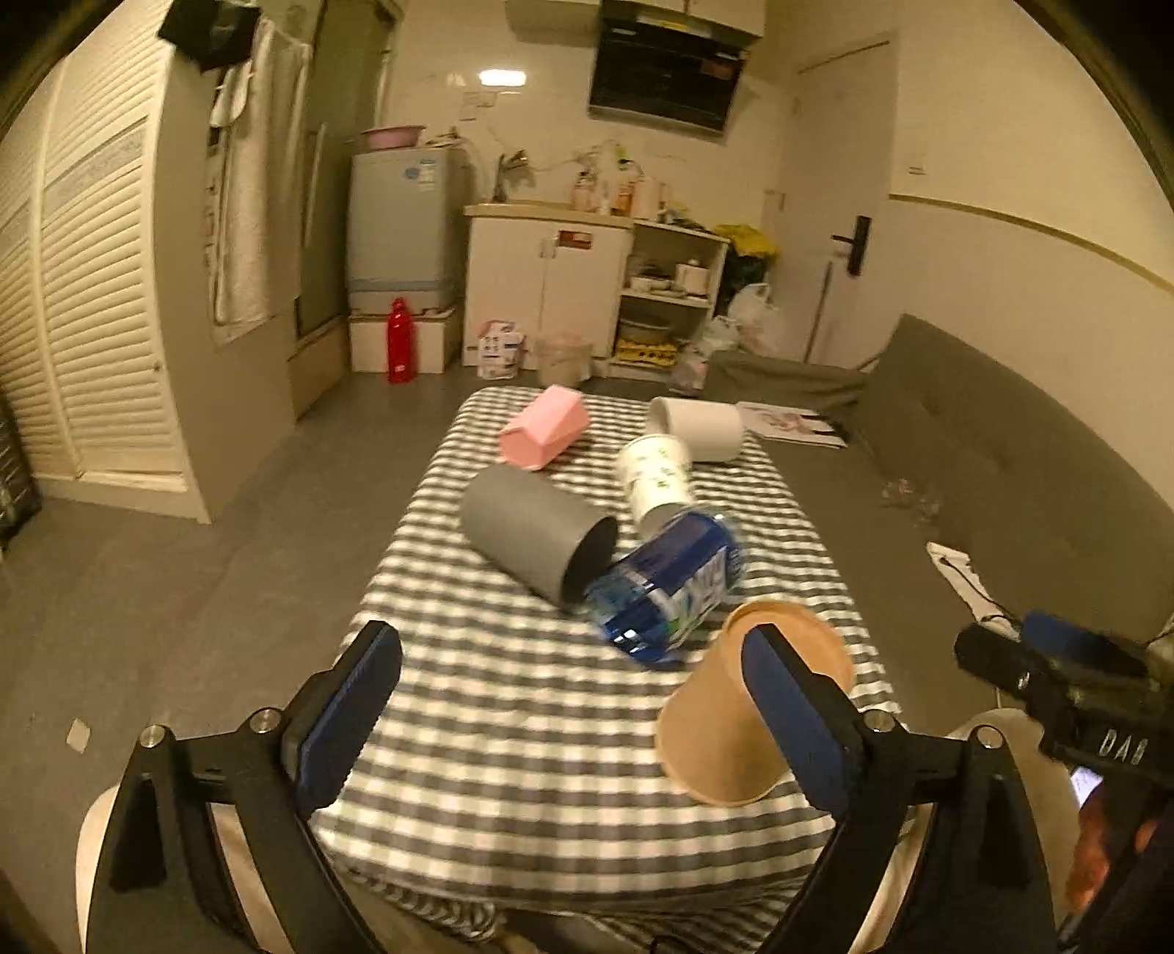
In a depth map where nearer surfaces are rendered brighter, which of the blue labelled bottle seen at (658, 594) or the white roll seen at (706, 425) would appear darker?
The white roll
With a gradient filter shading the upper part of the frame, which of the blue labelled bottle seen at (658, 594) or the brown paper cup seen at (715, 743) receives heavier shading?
The blue labelled bottle
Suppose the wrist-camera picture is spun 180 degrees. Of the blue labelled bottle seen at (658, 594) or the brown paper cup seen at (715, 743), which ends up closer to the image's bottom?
The blue labelled bottle
